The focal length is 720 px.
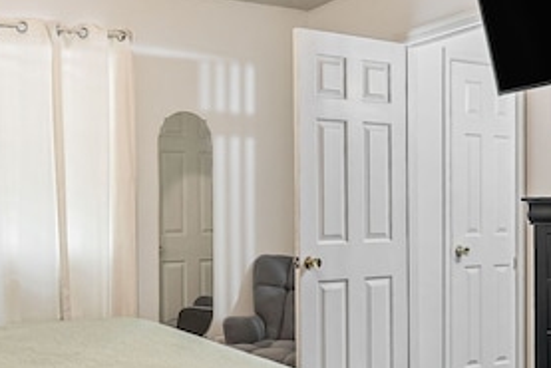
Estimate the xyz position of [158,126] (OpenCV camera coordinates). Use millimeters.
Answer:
(-700, -339, 4196)

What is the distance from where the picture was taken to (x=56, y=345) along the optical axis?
231 centimetres

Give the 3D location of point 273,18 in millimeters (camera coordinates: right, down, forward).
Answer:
(-28, -1062, 4726)

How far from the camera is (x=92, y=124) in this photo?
3823mm

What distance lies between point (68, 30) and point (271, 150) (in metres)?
1.50

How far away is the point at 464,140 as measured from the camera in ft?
14.9

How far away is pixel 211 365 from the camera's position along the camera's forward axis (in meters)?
1.99

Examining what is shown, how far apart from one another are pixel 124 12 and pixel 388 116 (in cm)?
161

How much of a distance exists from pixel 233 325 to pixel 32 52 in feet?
6.27

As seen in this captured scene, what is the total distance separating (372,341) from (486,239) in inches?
45.5

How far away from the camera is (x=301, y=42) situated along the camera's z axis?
371cm

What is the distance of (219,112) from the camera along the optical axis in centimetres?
443

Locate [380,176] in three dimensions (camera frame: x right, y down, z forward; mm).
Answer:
(565, -39, 4026)

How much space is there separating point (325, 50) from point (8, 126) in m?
1.68

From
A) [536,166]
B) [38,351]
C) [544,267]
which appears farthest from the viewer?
[536,166]

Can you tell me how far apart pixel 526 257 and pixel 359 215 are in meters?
0.88

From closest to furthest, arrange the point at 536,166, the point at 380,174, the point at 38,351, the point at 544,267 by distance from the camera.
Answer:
1. the point at 38,351
2. the point at 544,267
3. the point at 536,166
4. the point at 380,174

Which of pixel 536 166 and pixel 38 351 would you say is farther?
pixel 536 166

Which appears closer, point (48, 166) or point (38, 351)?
point (38, 351)

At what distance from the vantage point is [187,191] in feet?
14.0

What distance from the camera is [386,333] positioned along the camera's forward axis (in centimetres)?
397

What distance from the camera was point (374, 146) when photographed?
4.00 meters
